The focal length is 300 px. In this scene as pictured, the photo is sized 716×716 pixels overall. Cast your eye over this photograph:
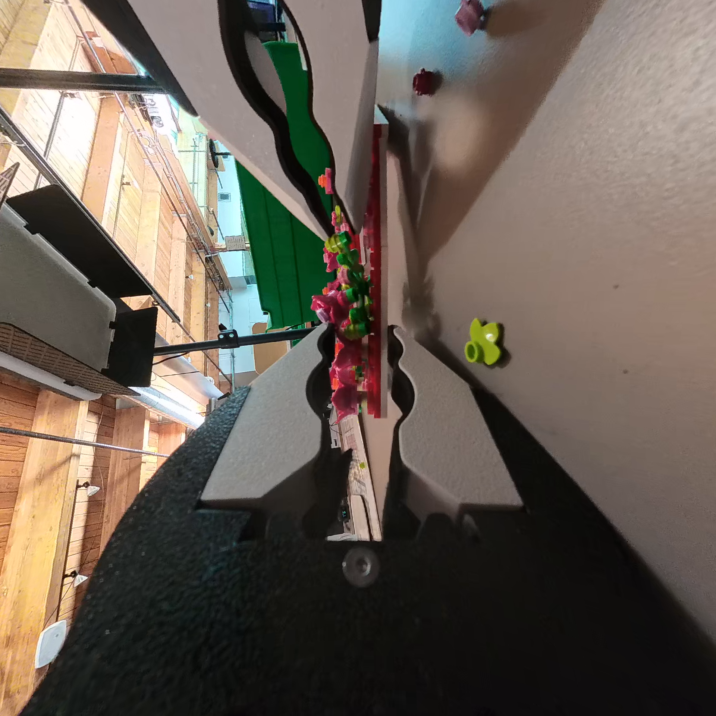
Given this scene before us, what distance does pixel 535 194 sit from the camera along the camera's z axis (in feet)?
0.228

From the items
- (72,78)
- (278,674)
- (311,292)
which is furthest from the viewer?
(72,78)

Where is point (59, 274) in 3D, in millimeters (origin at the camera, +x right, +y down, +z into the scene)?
(-478, -134, 481)

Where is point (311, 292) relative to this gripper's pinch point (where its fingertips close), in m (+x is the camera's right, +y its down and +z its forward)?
(-0.063, -0.073, 0.255)

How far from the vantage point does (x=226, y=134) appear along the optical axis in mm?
106

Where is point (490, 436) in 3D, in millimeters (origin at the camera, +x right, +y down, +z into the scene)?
(34, 21, 78)

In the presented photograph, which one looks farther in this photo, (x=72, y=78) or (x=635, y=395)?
(x=72, y=78)

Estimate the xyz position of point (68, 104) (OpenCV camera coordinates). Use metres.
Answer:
(-3.759, -3.290, 3.900)

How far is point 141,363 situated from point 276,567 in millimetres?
649

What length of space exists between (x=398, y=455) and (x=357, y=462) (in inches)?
13.42

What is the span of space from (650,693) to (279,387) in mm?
91

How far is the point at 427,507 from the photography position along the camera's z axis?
6.9 cm

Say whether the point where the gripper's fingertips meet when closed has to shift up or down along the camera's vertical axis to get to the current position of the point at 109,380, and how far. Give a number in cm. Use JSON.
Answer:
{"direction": "down", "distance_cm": 5.0}

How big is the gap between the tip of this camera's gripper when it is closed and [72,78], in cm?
156.8

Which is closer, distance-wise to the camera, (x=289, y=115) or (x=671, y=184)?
(x=671, y=184)

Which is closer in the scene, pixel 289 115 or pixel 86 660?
pixel 86 660

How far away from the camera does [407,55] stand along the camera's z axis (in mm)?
126

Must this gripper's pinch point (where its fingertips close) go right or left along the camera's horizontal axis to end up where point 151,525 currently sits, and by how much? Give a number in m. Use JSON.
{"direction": "left", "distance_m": 0.041}

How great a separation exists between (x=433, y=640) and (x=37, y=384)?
0.623 m

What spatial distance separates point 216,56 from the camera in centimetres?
9.0

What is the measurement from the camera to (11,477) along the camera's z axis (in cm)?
263.6

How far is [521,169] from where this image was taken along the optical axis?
0.073m

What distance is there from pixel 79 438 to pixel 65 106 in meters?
4.235

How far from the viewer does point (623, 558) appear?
0.056 m

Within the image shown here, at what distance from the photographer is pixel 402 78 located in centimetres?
13.3

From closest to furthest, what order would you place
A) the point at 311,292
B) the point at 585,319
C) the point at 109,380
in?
the point at 585,319
the point at 311,292
the point at 109,380

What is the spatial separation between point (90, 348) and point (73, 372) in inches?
4.77
